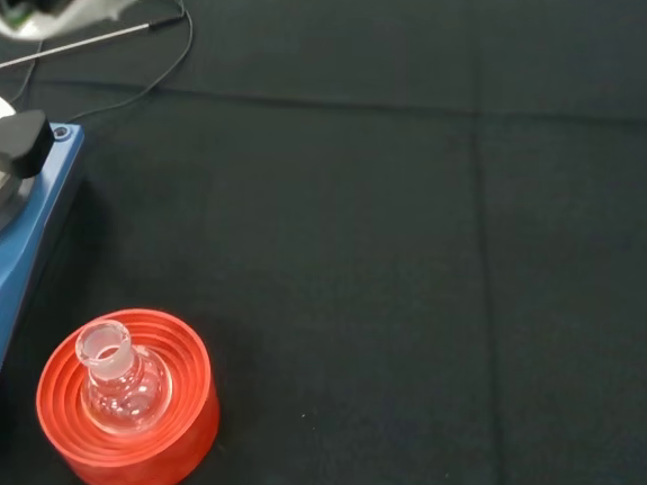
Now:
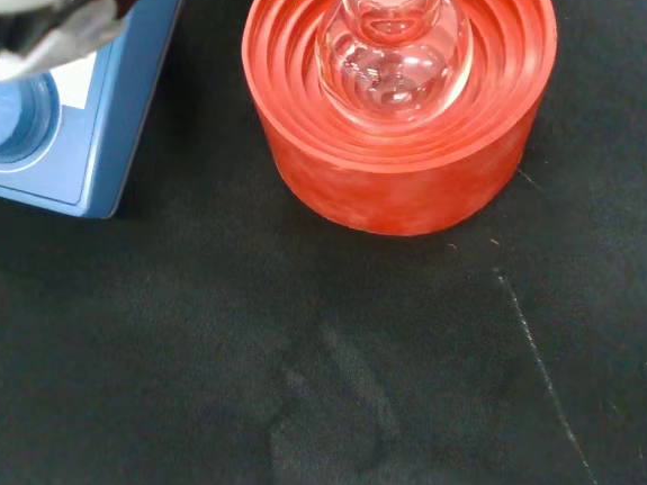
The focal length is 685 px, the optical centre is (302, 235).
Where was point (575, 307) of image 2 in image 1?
out of view
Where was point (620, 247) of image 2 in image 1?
[270, 481]
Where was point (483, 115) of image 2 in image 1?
[178, 421]
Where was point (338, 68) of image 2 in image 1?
[96, 404]
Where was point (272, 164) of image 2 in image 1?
[65, 459]
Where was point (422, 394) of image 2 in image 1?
out of view
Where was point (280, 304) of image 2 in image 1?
out of view
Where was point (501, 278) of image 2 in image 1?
out of view
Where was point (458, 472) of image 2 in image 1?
out of view
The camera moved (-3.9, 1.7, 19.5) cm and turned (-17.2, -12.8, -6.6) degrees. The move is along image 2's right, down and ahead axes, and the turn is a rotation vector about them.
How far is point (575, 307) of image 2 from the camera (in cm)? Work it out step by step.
Match in image 1: out of view, so can't triangulate
Estimated depth ≈ 22.0 cm
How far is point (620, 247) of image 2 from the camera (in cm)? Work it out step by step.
Match in image 1: (270, 481)
Lens distortion: small
Without the rotation = (270, 481) rotated by (17.2, 12.8, 6.6) degrees = (407, 270)
Shift in x = 407 − 620 = -213 px
Pixels from centre = 407 − 302 = 105 px
Depth = (focal length × move right − pixels from centre × move ahead) ÷ shift = (685 × (-3.9) − 105 × 19.5) ÷ (-213) = (-2671.5 − 2047.5) ÷ (-213) = -4719 ÷ (-213) = 22.2 cm
